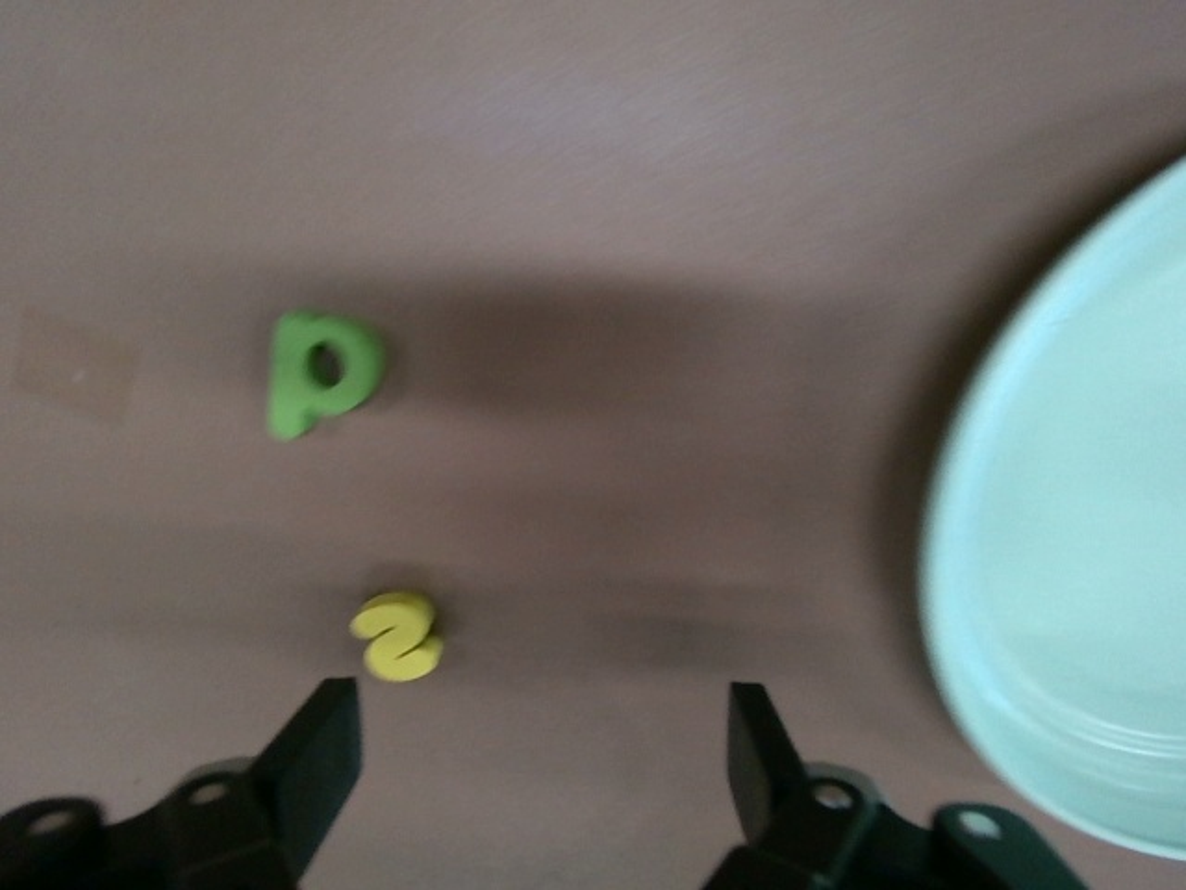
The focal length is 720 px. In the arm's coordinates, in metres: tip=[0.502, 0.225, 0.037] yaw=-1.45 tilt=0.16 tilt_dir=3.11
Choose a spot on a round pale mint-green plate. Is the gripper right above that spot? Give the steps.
Round pale mint-green plate: pixel (1057, 514)
Going straight down, the gripper lands at: (561, 616)
Error right in the picture ≈ 0.132 m
Error up in the picture ≈ 0.032 m
Picture right, in the arm's axes = (cos(yaw), sin(yaw)) = (cos(-1.45), sin(-1.45)) = (0.121, -0.993)
Picture up, in the arm's axes = (-sin(yaw), cos(yaw)) = (0.993, 0.121)
Move = error right × picture right + error up × picture up = 0.132 × (0.121, -0.993) + 0.032 × (0.993, 0.121) = (0.048, -0.127) m
Target = tip + move = (0.502, 0.225) + (0.048, -0.127) = (0.550, 0.098) m
Length of the move = √(0.048² + (-0.127)²) = 0.136 m
Lined up (within 0.02 m)? 0.136 ≥ 0.02, so no
